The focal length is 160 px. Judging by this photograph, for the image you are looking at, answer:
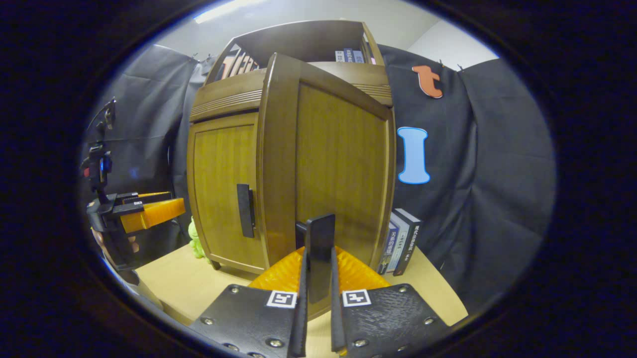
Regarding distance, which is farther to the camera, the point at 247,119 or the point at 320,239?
the point at 247,119

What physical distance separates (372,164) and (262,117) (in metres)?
0.213

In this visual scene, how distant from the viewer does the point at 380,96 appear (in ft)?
0.940

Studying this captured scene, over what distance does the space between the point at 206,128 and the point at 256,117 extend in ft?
0.514

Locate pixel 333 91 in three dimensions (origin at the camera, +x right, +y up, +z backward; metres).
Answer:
(0.021, 0.151, -0.195)

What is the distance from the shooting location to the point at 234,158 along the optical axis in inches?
13.30

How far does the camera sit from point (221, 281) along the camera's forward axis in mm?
382

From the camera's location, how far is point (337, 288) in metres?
0.076

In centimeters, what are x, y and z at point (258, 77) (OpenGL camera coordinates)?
(-15.3, 30.3, -29.7)

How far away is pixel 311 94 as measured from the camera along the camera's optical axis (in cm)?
17.6

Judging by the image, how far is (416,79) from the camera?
1.933 ft

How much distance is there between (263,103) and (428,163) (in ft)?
2.548

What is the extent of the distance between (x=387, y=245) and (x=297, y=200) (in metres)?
0.446

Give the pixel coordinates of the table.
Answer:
(174,279)

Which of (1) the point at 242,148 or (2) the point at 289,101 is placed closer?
(2) the point at 289,101

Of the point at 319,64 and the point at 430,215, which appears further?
the point at 430,215

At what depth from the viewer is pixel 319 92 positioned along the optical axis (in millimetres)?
184

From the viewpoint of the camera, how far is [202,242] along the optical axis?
39.0 cm
